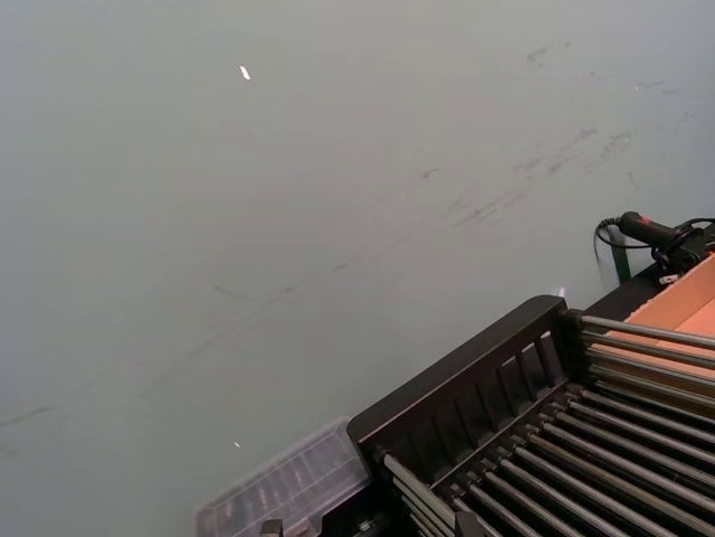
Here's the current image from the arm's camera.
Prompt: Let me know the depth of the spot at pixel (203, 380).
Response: Around 43.7 cm.

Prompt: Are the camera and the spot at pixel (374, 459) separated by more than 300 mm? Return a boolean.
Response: True

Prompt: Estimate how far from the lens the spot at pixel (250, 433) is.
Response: Around 47.0 cm.

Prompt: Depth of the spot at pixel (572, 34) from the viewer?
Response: Around 47.2 cm.

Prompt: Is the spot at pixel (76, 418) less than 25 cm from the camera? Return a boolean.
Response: False

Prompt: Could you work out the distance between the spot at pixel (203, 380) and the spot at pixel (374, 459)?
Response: Around 18.6 cm.

